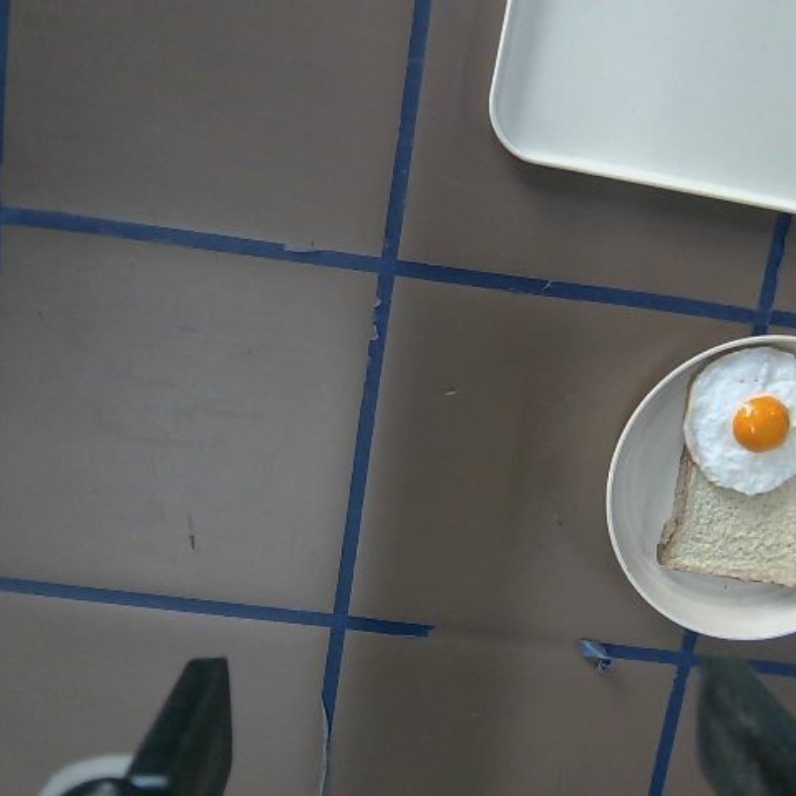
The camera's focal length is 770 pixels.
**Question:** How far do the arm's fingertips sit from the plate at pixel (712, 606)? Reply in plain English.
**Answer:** Around 40.7 centimetres to the plate at pixel (712, 606).

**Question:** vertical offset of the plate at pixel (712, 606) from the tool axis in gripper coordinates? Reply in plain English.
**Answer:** It's 11.5 centimetres down.

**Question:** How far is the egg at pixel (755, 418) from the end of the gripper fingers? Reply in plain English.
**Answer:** The egg at pixel (755, 418) is 36.8 centimetres away.

